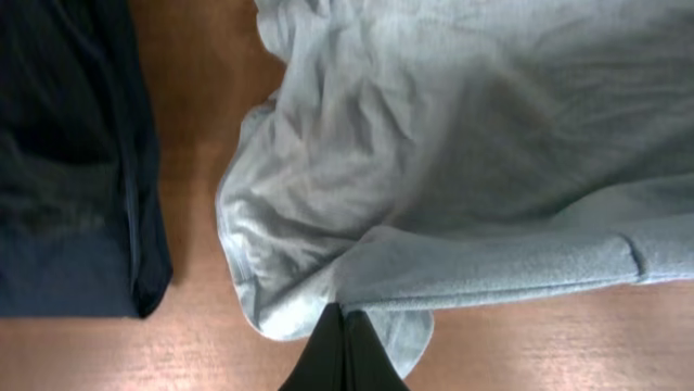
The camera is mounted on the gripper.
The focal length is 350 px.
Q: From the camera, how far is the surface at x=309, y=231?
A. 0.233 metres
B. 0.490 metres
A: A
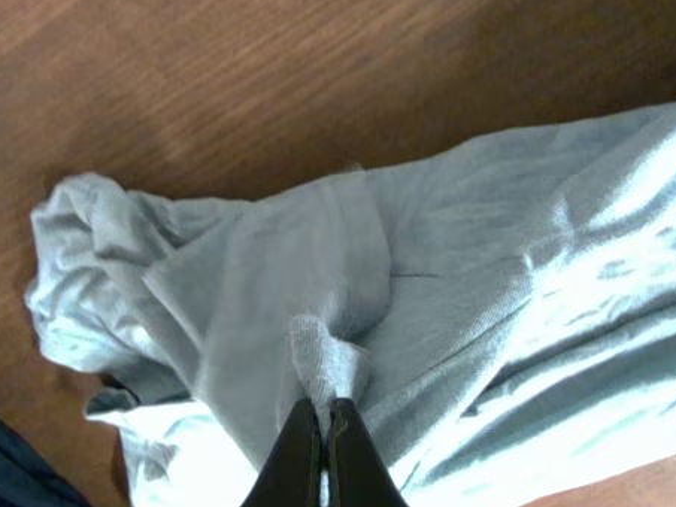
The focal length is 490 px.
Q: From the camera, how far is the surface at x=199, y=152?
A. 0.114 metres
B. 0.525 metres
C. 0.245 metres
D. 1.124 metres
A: C
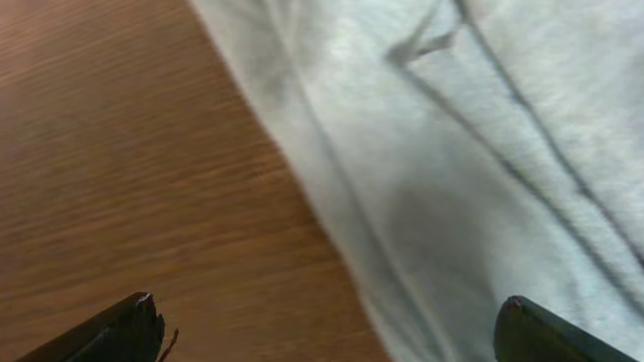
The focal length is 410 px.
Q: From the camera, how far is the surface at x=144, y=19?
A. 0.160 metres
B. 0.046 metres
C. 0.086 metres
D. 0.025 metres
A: A
